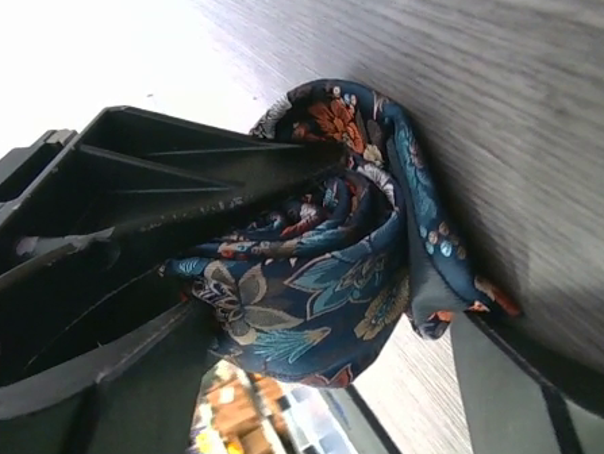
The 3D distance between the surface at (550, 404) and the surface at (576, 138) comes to 0.04 meters.
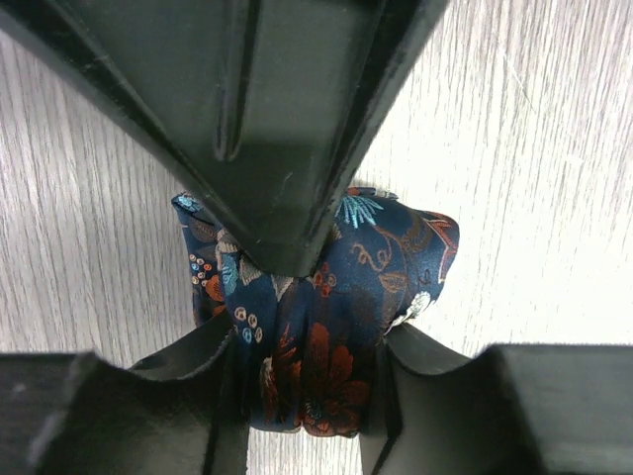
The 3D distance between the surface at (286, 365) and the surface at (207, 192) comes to 0.05 meters.
